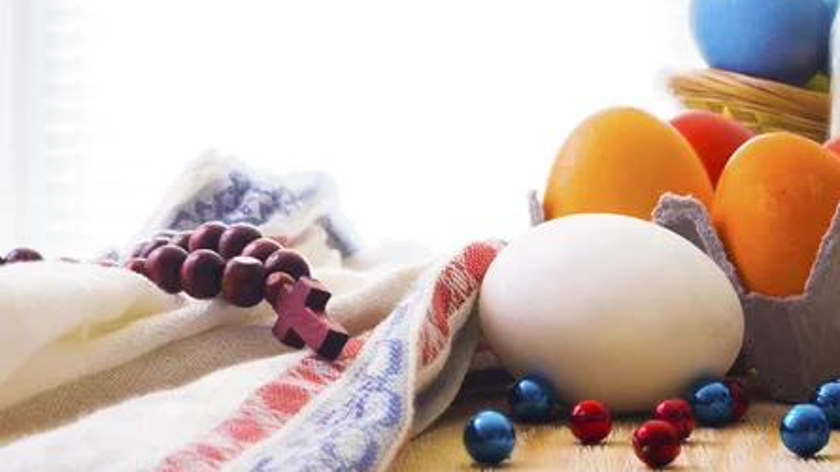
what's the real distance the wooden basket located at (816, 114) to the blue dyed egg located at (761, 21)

Approximately 4.1 centimetres.

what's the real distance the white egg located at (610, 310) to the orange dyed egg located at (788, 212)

Approximately 5.1 centimetres.

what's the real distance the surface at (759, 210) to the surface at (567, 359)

Approximately 6.0 centimetres.

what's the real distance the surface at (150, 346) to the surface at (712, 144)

Approximately 16.3 centimetres.

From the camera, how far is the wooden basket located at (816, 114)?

The depth is 64.7 centimetres.

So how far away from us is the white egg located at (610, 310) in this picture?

The camera is 48.4 centimetres from the white egg located at (610, 310).

